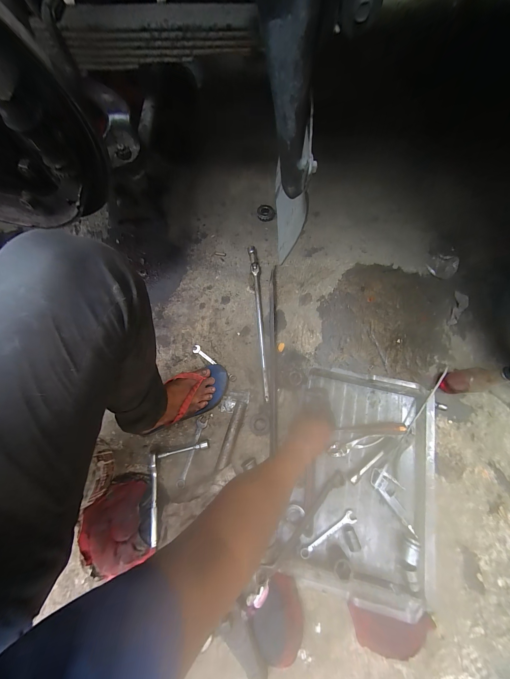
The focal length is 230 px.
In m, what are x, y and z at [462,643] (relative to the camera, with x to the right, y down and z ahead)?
(0.421, 0.617, 0.465)

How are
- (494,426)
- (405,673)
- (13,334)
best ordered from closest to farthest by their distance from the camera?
(13,334), (405,673), (494,426)

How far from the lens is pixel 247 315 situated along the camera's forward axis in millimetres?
687

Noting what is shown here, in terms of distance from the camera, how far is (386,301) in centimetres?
68.8

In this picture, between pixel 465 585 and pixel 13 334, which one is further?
pixel 465 585

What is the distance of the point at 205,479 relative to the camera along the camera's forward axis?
55.6cm

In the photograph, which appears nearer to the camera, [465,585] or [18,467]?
[18,467]

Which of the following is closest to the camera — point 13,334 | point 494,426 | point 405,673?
point 13,334

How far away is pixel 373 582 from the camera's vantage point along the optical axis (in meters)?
0.481

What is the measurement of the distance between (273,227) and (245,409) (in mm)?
589

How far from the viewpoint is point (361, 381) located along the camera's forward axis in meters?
0.575

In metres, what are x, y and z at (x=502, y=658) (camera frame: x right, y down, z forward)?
(0.493, 0.637, 0.456)

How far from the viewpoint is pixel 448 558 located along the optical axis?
0.512 m

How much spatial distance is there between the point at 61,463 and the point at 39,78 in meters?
0.463

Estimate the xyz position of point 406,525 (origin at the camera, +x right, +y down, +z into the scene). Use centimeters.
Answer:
(34.0, 41.7, 51.4)

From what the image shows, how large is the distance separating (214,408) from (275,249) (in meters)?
0.525

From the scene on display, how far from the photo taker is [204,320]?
0.687 meters

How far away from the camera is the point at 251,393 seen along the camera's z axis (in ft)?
2.049

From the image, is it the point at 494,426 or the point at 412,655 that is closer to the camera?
the point at 412,655

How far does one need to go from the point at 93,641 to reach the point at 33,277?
0.856ft

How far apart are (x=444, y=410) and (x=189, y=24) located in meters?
0.983

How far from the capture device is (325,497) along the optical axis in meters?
0.541

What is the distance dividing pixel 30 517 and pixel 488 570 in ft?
2.778
